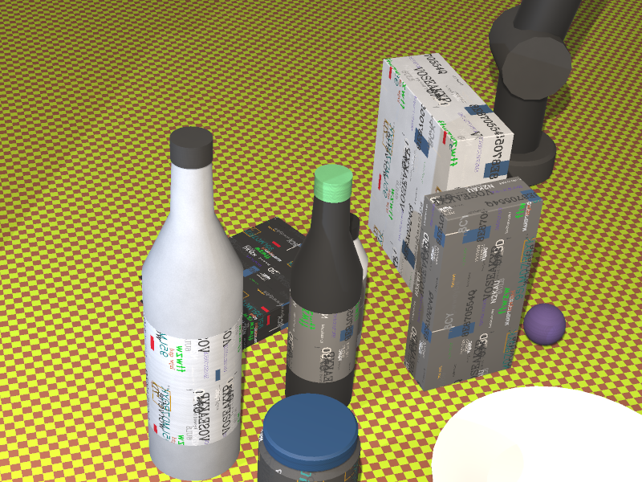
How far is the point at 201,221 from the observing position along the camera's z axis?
845mm

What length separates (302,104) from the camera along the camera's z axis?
4.896 ft

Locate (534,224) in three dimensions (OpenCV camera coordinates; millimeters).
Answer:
(181, -14, 1003)

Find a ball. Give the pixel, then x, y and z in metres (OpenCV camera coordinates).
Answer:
[544,324], at (0.209, 0.078, 1.103)

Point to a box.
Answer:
(428, 149)

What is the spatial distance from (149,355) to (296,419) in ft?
0.413

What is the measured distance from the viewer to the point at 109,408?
40.41 inches

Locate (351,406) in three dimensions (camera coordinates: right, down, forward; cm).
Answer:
(2.7, 14.6, 104.5)

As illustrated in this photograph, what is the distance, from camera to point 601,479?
983 mm

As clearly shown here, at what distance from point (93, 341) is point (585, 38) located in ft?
3.040

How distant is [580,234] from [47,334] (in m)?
0.576

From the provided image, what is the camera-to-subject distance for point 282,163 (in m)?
1.374

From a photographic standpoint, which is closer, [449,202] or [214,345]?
[214,345]

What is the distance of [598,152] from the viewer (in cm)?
143.5

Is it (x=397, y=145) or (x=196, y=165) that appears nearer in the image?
(x=196, y=165)

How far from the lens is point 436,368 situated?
41.51 inches

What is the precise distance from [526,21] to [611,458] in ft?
1.636

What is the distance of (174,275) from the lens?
85.3cm

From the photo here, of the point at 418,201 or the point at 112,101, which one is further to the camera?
the point at 112,101
